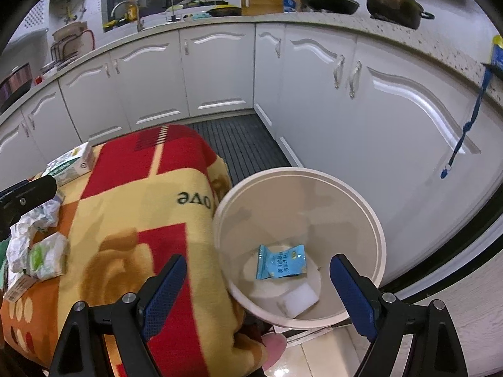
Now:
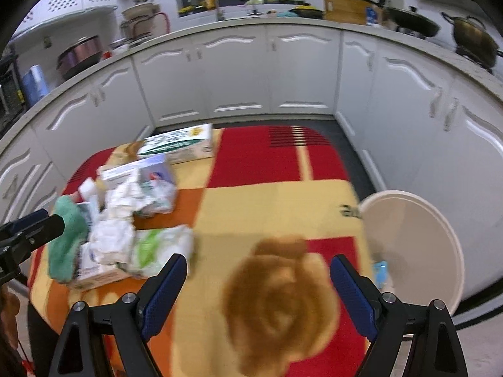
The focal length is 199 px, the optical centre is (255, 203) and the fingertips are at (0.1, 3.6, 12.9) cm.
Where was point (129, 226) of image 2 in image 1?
[27, 240]
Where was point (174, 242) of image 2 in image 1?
[50, 247]
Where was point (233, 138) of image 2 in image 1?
[109, 150]
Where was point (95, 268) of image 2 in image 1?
[14, 277]
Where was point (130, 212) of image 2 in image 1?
[27, 228]
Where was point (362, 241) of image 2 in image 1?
[196, 226]
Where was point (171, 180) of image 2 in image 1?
[58, 198]
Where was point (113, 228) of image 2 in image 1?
[18, 242]
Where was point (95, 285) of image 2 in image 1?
[19, 293]
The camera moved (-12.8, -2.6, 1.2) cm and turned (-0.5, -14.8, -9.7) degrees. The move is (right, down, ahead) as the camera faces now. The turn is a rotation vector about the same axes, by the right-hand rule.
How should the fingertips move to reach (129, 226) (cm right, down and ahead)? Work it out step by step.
In image 1: (27, 240)
Lens distortion: too large to triangulate
Estimated depth ≈ 17.6 cm
Right of the camera ≈ -13.2 cm
Down from the camera ≈ 2.4 cm
From the fingertips = (right, down, depth) - fingertips = (-13.2, 2.4, 17.6) - (0.1, 3.6, 12.9) = (-13.3, -1.2, 4.7) cm
Between the fingers? no
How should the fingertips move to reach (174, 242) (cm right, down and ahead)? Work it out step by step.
In image 1: (50, 247)
Lens distortion: too large to triangulate
Estimated depth ≈ 18.1 cm
Right of the camera ≈ -8.0 cm
Down from the camera ≈ 3.9 cm
From the fingertips = (right, down, depth) - fingertips = (-8.0, 3.9, 18.1) - (0.1, 3.6, 12.9) = (-8.1, 0.3, 5.2) cm
Between the fingers? no
